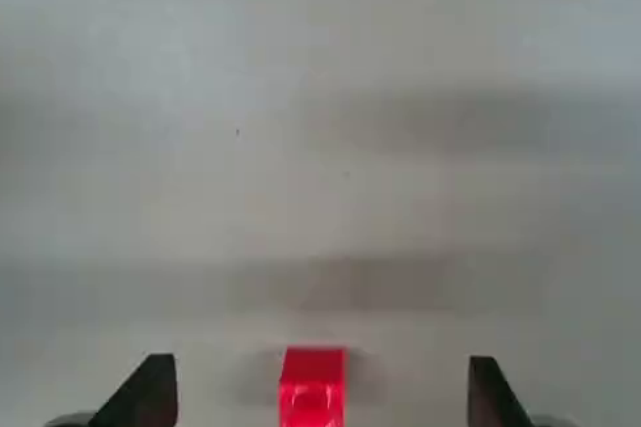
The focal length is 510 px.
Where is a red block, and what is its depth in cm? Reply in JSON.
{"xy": [311, 394], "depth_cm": 24.1}
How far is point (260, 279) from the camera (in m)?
0.263
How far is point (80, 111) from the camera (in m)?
0.243
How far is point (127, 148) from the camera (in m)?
0.248
